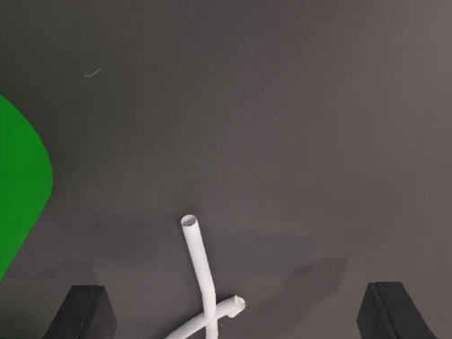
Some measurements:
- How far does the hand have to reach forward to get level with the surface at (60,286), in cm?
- 1.8 centimeters.
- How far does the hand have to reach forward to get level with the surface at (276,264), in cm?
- 1.8 centimeters.
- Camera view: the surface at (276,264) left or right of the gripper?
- Right.
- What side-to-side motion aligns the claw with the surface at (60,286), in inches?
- 3.0 inches left.
